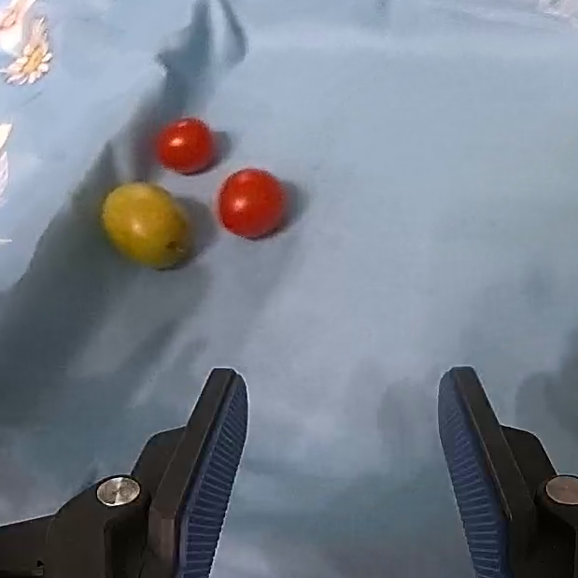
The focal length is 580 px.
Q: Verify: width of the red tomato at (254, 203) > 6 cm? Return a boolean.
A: false
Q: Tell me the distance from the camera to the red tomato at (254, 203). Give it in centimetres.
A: Somewhere near 23.0 cm.
